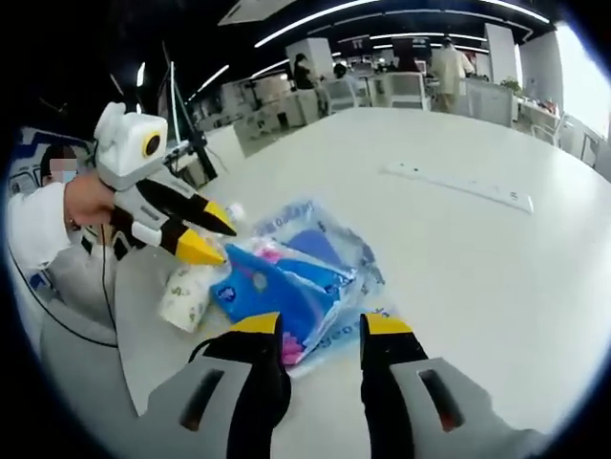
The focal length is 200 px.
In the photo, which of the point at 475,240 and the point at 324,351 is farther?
the point at 475,240

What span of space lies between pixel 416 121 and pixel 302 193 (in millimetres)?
513

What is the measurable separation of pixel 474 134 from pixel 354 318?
626 mm

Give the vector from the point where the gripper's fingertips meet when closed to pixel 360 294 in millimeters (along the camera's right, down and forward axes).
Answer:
(29, 10, 48)

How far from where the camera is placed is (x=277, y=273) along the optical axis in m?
0.17

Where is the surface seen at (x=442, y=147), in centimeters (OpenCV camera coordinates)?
(29.5, -17.8, 38.5)

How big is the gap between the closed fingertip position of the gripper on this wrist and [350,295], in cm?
5.1

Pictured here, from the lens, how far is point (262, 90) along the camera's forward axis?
4206 millimetres

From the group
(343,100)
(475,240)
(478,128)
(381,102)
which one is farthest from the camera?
(381,102)

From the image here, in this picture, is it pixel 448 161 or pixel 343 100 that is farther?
pixel 343 100

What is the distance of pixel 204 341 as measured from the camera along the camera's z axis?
0.16 metres

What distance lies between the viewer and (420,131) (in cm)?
48.7

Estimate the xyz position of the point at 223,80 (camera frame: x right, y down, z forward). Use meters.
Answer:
(-2.371, -3.626, 3.789)

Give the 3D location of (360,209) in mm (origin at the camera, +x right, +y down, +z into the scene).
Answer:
(62, -19, 282)

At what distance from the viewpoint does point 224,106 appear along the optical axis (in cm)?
411.0

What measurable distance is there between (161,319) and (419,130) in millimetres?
726

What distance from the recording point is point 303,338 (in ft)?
0.43

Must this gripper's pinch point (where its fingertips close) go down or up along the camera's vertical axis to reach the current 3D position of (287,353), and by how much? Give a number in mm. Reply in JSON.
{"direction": "down", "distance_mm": 39}

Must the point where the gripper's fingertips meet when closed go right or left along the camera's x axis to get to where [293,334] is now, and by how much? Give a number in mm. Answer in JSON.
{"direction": "left", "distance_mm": 29}

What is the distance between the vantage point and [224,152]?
171.4 centimetres

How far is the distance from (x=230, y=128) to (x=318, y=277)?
198.7 centimetres

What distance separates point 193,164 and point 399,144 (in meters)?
2.46

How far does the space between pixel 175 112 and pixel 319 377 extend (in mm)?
596

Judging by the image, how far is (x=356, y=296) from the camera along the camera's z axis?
17.4 centimetres

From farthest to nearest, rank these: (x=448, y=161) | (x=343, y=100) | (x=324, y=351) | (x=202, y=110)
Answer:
(x=202, y=110)
(x=343, y=100)
(x=448, y=161)
(x=324, y=351)

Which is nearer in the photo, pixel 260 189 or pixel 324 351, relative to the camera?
pixel 324 351

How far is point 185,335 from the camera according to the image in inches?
7.06
